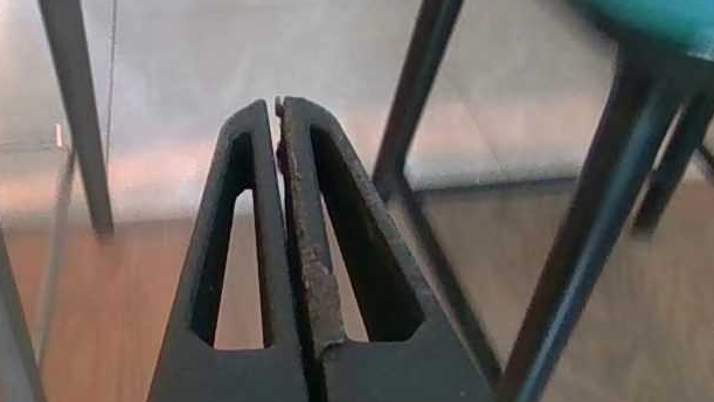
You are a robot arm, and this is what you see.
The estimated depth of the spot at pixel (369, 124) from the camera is 126.1 cm.
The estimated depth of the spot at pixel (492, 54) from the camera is 144.2 cm.
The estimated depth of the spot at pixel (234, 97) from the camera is 127.8 cm.
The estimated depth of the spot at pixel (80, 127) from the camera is 86.6 cm.
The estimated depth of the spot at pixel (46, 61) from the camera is 130.2 cm.
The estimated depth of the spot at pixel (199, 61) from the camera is 134.3 cm.
